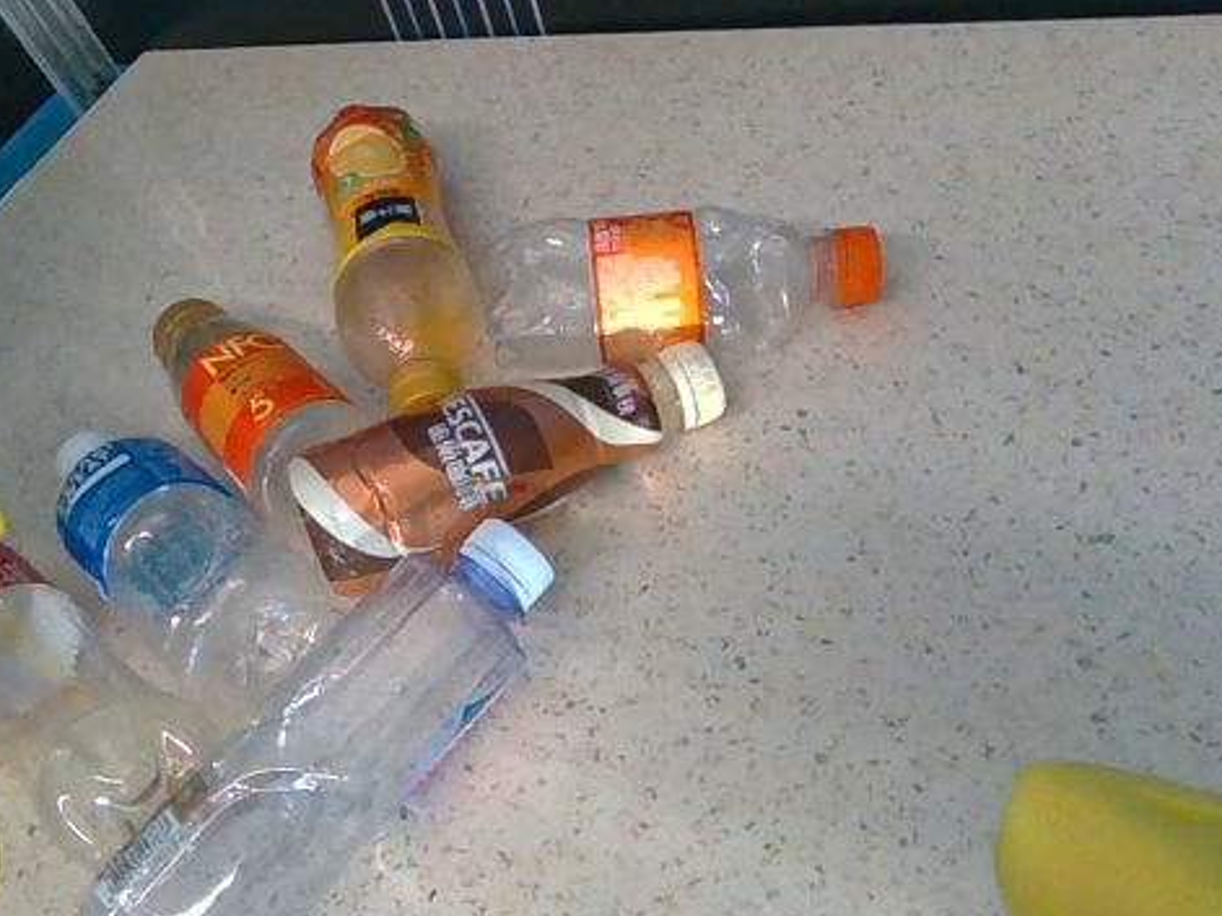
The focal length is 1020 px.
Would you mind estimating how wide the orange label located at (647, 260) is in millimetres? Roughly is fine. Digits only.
40
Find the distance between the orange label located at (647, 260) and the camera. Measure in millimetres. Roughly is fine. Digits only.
389
